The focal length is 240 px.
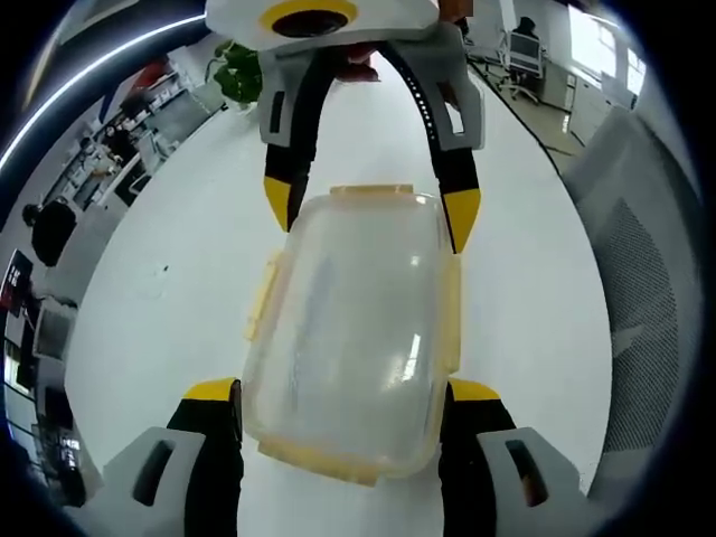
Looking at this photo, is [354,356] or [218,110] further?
[218,110]

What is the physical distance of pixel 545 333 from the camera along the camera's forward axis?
149mm

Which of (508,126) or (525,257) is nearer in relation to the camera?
(525,257)

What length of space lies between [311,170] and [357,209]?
172mm

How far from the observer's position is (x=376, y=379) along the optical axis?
133mm

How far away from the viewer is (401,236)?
0.183 m

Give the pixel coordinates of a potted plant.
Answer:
(235, 73)

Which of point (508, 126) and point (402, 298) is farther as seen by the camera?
point (508, 126)

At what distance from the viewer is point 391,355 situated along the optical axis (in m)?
0.140

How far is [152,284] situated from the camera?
11.95 inches

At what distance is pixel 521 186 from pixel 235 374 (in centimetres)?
39.0

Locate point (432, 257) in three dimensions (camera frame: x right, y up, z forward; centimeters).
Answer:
(5.7, 1.0, 16.7)

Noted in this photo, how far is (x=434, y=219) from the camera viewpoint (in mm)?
181

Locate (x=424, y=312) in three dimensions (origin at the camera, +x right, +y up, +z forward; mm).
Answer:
(46, -27, 149)

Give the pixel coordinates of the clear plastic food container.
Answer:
(352, 324)

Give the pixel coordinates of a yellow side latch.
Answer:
(263,297)

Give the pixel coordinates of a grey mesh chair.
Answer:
(643,302)

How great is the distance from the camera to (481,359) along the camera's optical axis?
0.157 meters

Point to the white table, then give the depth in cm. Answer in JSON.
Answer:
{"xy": [168, 280], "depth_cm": 29.4}

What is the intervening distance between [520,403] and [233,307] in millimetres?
291

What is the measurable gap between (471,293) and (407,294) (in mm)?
70

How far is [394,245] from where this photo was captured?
7.10 inches
